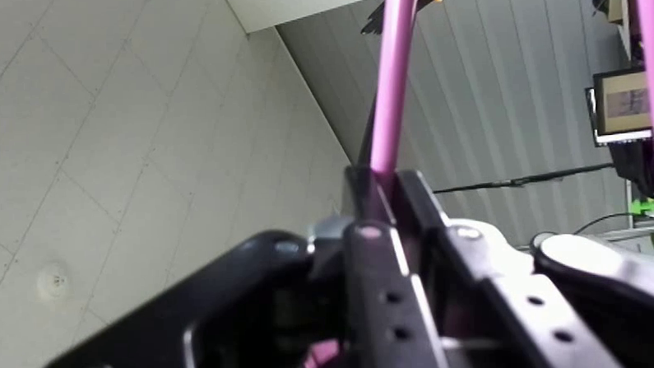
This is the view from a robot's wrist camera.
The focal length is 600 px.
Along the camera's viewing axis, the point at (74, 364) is 87 millimetres out.
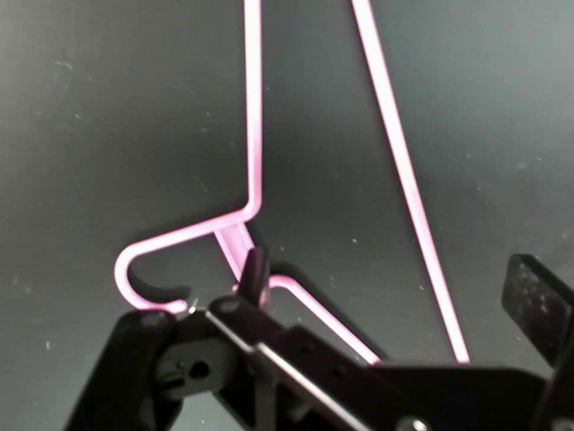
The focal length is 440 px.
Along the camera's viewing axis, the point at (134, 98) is 242 millimetres out.
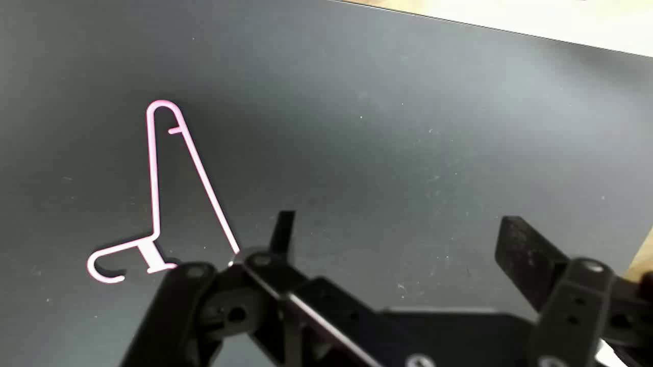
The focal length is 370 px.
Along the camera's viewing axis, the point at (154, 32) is 405 millimetres out.
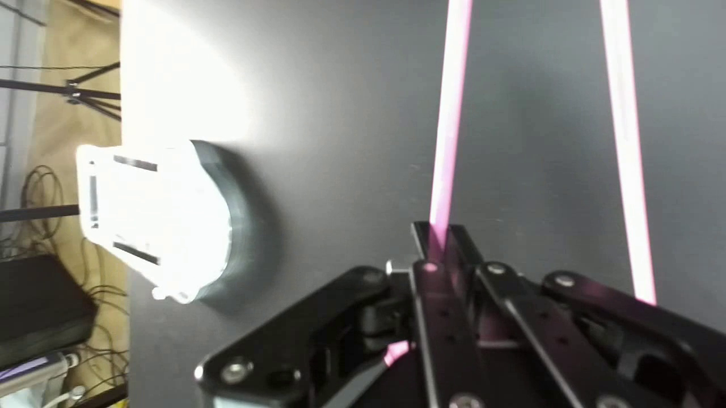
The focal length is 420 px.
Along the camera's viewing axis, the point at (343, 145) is 369 millimetres out.
